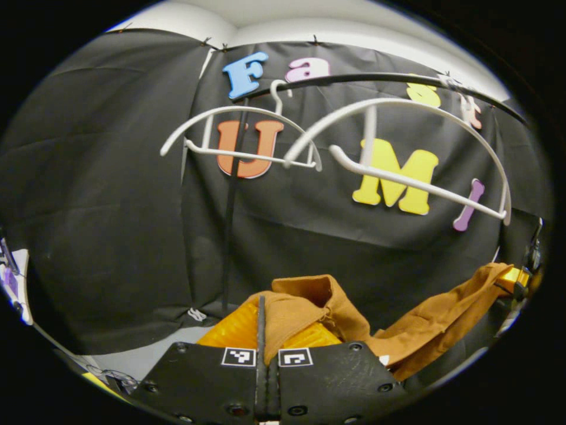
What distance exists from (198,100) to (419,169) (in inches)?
38.81

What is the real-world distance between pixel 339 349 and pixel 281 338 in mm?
31

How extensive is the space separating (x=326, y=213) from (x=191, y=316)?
949 mm

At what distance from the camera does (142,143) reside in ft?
1.771

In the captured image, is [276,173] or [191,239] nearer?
[276,173]

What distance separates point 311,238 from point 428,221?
51.9 centimetres

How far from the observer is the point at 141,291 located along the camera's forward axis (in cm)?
60.8

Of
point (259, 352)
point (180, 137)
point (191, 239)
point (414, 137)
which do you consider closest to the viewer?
point (259, 352)

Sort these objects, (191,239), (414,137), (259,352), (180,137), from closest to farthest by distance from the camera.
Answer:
(259,352), (414,137), (180,137), (191,239)

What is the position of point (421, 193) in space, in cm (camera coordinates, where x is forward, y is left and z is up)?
(58.5, -53.8, 8.5)

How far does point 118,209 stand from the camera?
51.0cm

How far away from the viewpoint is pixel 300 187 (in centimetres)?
68.4

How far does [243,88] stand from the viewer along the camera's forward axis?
659 millimetres

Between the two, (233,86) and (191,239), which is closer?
(233,86)

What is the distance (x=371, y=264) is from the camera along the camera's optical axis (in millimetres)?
716

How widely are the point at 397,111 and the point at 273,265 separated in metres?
0.911

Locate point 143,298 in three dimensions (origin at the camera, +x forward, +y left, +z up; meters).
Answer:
(0.615, 0.647, -0.457)

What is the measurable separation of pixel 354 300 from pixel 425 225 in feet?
1.715

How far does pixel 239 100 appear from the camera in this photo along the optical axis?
344mm

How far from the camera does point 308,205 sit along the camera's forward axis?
69.6 centimetres

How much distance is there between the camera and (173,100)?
1.898 feet

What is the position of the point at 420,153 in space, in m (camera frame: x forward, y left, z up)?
(0.540, -0.522, 0.255)
